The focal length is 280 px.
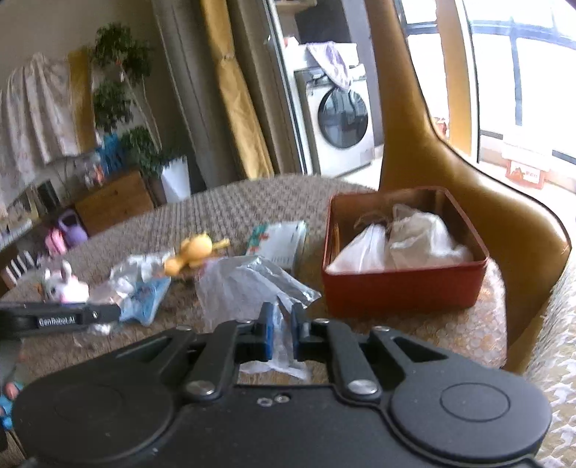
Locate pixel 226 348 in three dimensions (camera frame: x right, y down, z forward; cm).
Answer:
(-1.8, 3.3, 7.4)

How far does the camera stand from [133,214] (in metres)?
1.643

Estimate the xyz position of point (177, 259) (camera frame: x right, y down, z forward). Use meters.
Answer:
(-0.185, 0.042, 0.434)

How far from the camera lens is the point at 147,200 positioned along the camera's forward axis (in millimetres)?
1671

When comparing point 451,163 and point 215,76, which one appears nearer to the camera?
point 451,163

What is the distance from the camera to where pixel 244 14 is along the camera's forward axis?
1.230 meters

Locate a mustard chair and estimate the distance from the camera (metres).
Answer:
(454, 166), 0.618 metres

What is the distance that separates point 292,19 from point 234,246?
8.048 ft

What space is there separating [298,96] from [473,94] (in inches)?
46.73

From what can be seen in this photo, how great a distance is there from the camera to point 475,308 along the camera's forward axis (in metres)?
0.254

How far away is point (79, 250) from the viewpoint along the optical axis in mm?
642

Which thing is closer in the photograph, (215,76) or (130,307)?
(130,307)

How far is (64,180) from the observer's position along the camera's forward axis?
1.540 metres

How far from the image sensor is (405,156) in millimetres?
727

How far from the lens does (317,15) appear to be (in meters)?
1.803

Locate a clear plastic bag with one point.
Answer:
(248, 284)

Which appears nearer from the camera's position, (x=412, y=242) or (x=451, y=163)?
(x=412, y=242)

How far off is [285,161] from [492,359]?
1.688 m

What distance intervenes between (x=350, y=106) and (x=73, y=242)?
2.186 m

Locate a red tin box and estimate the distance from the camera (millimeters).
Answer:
(402, 284), 254 millimeters
